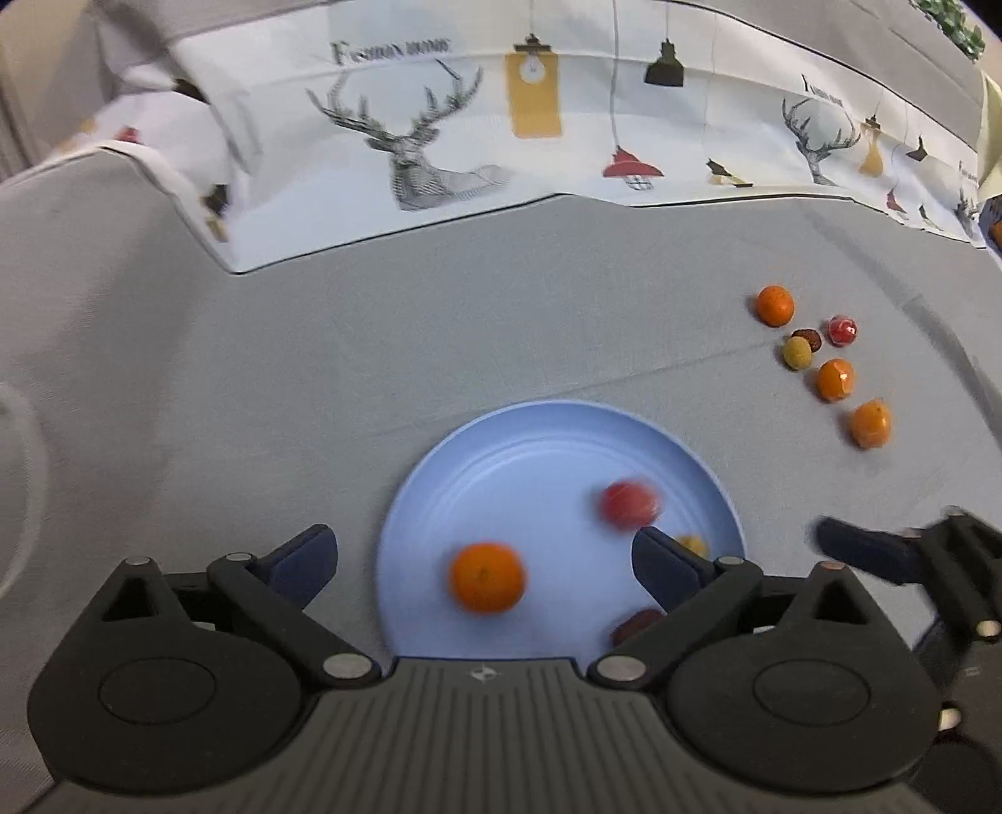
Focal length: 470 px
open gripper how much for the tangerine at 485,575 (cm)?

3.7 cm or so.

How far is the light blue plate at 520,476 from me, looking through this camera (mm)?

The camera is 264 mm from the light blue plate at 520,476.

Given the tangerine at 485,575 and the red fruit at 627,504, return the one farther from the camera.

the red fruit

